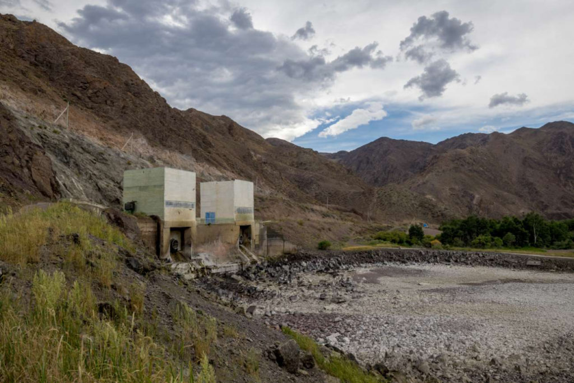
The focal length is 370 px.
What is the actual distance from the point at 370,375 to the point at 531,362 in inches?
229

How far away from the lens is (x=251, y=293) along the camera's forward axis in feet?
71.2

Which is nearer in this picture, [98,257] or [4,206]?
[98,257]

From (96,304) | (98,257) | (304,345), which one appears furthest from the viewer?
(304,345)

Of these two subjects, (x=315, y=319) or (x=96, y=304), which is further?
(x=315, y=319)

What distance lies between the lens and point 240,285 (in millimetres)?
24141

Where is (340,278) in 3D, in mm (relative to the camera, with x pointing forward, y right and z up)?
(27875, 4081, -6603)

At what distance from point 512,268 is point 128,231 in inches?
1379

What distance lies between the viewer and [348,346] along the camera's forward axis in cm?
1203

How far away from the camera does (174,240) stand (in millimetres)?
26109

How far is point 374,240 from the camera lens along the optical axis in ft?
188

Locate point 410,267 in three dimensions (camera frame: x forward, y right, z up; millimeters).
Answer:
(36312, 12220, -7544)

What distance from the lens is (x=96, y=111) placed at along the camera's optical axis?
55000mm

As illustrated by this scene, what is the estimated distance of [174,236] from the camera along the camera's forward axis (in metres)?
26.3

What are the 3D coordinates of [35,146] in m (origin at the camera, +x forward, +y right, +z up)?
(24.23, -16.66, 2.99)

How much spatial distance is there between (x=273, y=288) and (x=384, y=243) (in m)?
33.6

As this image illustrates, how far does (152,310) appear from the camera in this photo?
6.36 metres

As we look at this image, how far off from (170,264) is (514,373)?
19.3m

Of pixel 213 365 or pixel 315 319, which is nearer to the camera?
pixel 213 365

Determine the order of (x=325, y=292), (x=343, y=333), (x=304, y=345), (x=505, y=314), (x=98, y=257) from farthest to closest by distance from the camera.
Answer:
(x=325, y=292) > (x=505, y=314) > (x=343, y=333) > (x=304, y=345) > (x=98, y=257)

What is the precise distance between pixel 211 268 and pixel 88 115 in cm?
3599

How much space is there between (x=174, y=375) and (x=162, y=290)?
425 cm

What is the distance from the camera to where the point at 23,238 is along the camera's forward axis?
6.45m
